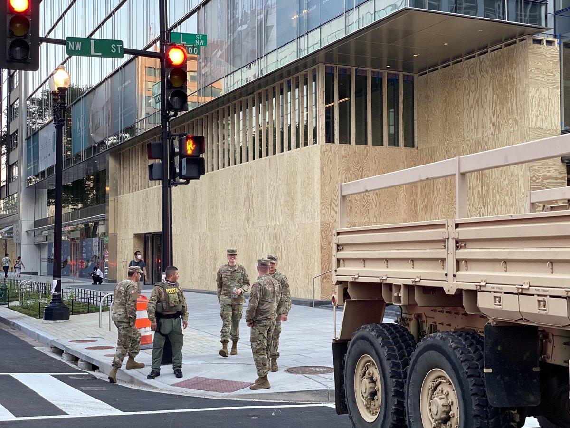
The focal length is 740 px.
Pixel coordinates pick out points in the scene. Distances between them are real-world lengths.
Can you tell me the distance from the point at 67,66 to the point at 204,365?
42563mm

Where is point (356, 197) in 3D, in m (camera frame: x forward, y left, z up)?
(24.39, -2.33, 0.54)

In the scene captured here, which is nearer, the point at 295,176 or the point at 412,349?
the point at 412,349

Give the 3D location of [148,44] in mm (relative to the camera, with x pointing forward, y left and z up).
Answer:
(35594, 6522, 8116)

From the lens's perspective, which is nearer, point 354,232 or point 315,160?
point 354,232

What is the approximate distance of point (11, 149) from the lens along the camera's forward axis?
238 ft

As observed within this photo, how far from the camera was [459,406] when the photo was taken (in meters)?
5.42

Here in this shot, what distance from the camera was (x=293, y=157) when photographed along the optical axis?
25.7 metres

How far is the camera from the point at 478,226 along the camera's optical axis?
548 centimetres

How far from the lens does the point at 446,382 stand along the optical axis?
568 cm

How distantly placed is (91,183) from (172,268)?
137ft

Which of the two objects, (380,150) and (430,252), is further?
(380,150)

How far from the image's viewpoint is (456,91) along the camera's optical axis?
23.8 metres

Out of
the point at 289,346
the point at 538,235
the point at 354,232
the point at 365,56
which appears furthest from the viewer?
the point at 365,56

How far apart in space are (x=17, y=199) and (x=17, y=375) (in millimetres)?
58827

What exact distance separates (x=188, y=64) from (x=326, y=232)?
36.2 feet

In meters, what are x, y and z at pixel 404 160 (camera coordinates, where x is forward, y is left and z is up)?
(25.52, -4.12, 1.85)

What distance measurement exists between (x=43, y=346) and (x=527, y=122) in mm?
14194

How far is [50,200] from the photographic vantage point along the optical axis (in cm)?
6288

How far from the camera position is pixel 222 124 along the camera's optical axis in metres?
31.5

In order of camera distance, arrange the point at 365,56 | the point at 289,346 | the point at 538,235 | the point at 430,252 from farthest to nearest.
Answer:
the point at 365,56 > the point at 289,346 > the point at 430,252 > the point at 538,235

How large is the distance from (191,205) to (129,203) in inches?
349

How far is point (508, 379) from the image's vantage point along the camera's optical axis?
17.2 ft
